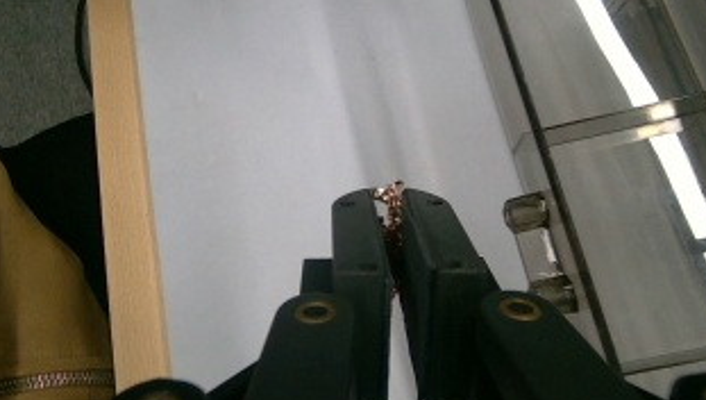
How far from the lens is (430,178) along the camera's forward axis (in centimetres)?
23.2

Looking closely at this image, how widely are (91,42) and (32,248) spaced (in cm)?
12.1

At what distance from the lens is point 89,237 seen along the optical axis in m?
0.306

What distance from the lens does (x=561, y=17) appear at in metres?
0.253

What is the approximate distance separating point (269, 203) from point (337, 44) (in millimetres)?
90

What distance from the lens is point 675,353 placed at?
208mm

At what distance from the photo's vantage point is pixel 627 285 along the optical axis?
0.710 ft

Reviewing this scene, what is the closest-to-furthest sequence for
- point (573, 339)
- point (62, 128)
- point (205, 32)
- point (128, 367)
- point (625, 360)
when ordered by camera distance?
1. point (573, 339)
2. point (625, 360)
3. point (128, 367)
4. point (205, 32)
5. point (62, 128)

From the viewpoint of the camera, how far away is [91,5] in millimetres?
280

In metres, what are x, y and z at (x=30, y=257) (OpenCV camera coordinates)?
(-0.179, 0.032, 0.270)

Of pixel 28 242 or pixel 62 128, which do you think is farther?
pixel 62 128

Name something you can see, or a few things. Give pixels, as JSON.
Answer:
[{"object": "small reddish-gold trinket", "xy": [389, 198]}]

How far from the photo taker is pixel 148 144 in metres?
0.240

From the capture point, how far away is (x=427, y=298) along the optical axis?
0.258ft

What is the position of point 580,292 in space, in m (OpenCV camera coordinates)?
(0.062, 0.025, 0.135)

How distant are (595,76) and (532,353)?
0.725ft

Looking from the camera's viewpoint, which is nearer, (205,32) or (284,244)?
(284,244)

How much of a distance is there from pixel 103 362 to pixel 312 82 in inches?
7.16
